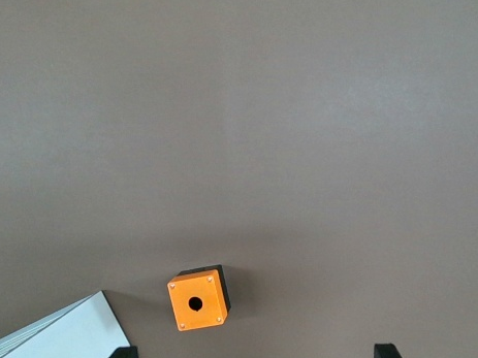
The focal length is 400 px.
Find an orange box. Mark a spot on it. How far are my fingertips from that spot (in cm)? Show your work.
Where the fingertips would meet: at (257, 351), depth ≈ 16.4 cm
Orange box: at (199, 292), depth ≈ 59.9 cm
Ahead = object depth - fingertip depth = 59.9 - 16.4 = 43.5 cm
Right of the fingertips ≈ -11.5 cm
Down from the fingertips ≈ 7.0 cm
Straight-line distance = √(ahead² + right² + down²) = √(43.5² + (-11.5)² + 7.0²) = 45.5 cm
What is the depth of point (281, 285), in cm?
65.3
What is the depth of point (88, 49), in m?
0.621
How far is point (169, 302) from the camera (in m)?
0.668
